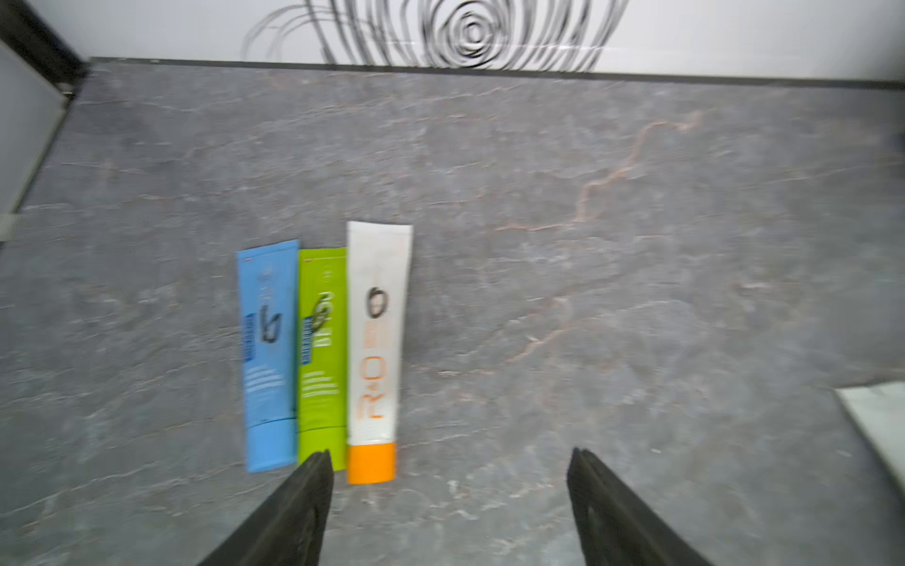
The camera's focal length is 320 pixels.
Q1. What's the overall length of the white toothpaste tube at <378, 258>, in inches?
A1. 6.7 inches or so.

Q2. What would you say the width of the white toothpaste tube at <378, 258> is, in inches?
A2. The white toothpaste tube at <378, 258>: about 1.3 inches.

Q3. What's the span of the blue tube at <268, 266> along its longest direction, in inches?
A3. That's around 5.9 inches.

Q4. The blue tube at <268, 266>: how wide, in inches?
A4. Maybe 1.3 inches.

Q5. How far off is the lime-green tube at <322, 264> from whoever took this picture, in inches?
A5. I'd estimate 9.7 inches.

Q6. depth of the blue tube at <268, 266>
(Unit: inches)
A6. The depth is 9.5 inches.

